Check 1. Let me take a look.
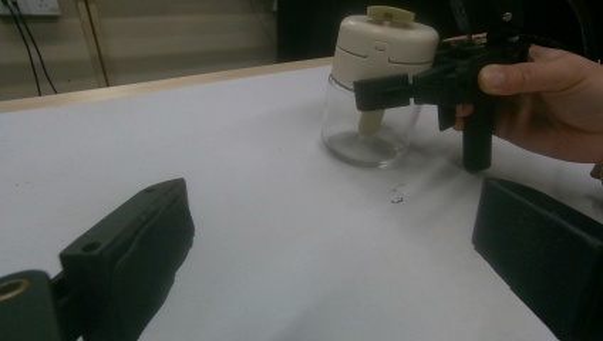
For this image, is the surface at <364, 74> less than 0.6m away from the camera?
yes
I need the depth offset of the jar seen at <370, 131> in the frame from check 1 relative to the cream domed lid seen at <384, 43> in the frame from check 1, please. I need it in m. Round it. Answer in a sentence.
The jar seen at <370, 131> in the frame from check 1 is more remote from the camera than the cream domed lid seen at <384, 43> in the frame from check 1 by 0.04m.
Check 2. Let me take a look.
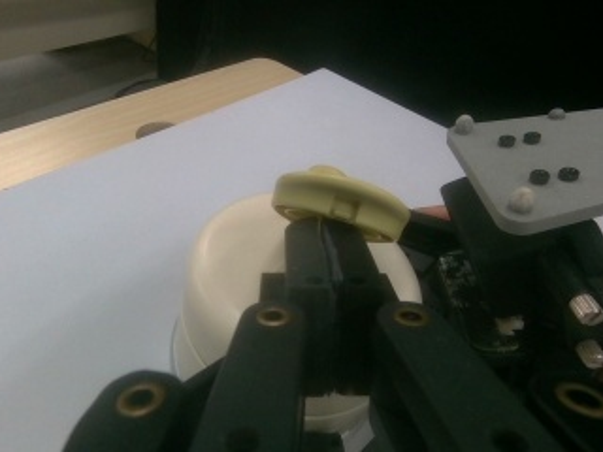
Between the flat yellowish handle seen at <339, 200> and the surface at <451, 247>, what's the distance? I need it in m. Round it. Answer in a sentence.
The 3D distance between the flat yellowish handle seen at <339, 200> and the surface at <451, 247> comes to 0.09m.
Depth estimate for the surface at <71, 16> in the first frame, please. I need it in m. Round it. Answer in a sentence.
The image puts the surface at <71, 16> in the first frame at a depth of 1.08m.
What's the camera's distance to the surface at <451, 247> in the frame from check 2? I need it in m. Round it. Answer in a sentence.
Judging by eye, the surface at <451, 247> in the frame from check 2 is 0.17m from the camera.
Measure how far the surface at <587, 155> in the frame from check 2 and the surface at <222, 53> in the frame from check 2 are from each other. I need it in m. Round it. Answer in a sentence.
The distance from the surface at <587, 155> in the frame from check 2 to the surface at <222, 53> in the frame from check 2 is 1.20m.
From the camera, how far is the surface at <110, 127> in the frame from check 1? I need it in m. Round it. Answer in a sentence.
The distance from the camera to the surface at <110, 127> in the frame from check 1 is 0.30m.
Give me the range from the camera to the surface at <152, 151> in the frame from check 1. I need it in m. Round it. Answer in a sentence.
The camera sees the surface at <152, 151> in the frame from check 1 at a depth of 0.27m.
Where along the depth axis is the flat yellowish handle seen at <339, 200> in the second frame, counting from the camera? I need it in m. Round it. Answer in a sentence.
The distance between the lens and the flat yellowish handle seen at <339, 200> in the second frame is 0.10m.
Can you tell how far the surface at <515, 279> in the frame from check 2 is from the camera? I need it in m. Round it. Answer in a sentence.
Looking through the camera, the surface at <515, 279> in the frame from check 2 is about 0.10m away.
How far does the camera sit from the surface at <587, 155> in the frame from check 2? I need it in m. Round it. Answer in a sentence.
The depth of the surface at <587, 155> in the frame from check 2 is 0.12m.
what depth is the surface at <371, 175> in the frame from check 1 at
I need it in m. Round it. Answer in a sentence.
From where the picture was taken, the surface at <371, 175> in the frame from check 1 is about 0.27m away.
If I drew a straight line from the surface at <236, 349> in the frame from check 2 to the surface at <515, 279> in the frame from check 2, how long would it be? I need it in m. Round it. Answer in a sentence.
A straight line from the surface at <236, 349> in the frame from check 2 to the surface at <515, 279> in the frame from check 2 would be 0.07m long.
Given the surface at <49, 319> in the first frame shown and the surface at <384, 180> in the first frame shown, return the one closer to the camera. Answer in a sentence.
Depth-wise, of the surface at <49, 319> in the first frame shown and the surface at <384, 180> in the first frame shown, the nearer is the surface at <49, 319> in the first frame shown.
